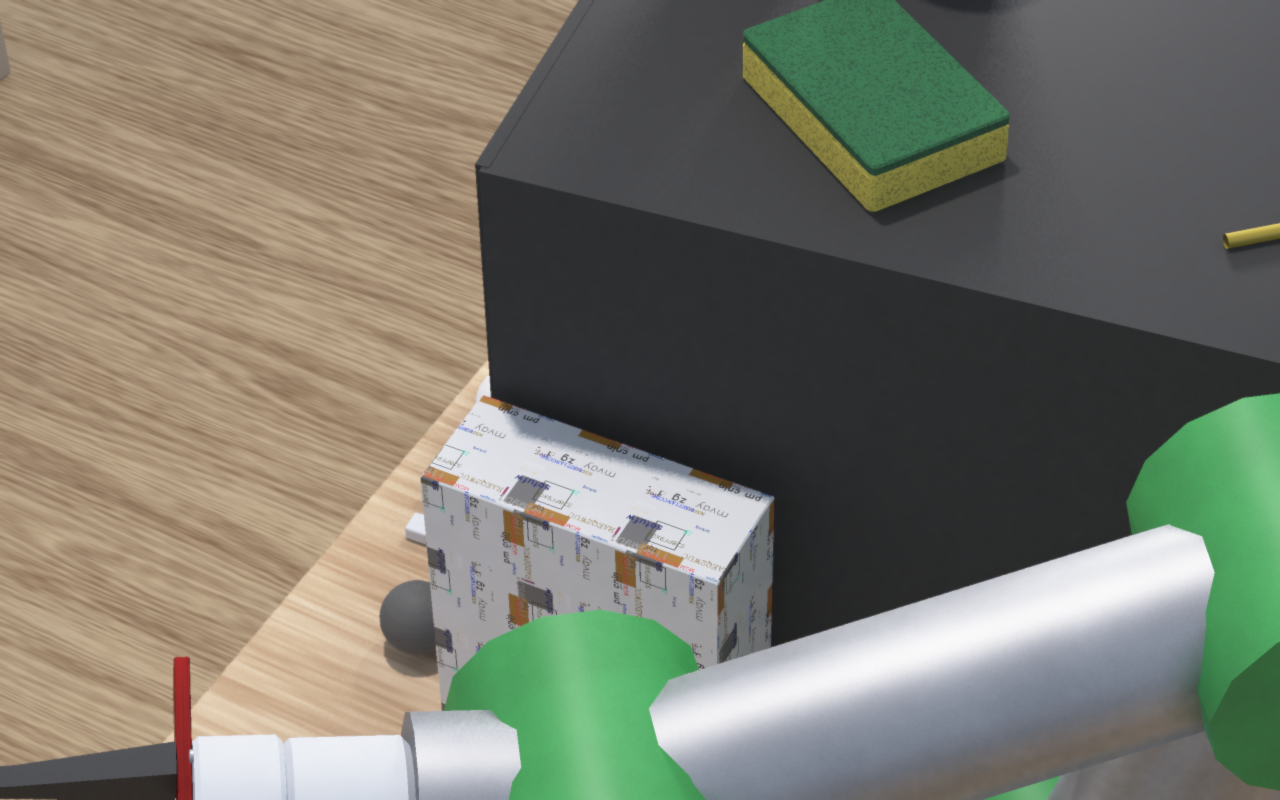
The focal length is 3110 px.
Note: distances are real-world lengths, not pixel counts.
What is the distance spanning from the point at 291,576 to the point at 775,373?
1448 mm

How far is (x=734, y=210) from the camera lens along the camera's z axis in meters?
1.40

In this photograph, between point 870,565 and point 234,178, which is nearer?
point 870,565

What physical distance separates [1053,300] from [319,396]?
5.605 ft

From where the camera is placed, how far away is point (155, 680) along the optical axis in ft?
8.99

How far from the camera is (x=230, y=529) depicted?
9.411ft

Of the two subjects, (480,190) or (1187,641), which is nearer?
(1187,641)

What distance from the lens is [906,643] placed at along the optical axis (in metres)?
1.14

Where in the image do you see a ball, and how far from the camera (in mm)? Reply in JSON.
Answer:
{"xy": [409, 618], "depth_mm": 1634}

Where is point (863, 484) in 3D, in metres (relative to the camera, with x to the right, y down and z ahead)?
(0.105, 0.040, 1.469)

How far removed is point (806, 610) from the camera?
5.074 feet

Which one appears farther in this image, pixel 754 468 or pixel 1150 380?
pixel 754 468

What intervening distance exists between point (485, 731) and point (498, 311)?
0.38m

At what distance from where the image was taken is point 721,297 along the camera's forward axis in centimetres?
141.9

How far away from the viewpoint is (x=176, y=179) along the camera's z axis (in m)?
3.22

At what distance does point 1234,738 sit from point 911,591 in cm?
39.3

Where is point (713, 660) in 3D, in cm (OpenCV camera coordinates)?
(3.5, 12.2, 146.3)

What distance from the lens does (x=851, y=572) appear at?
1515 mm
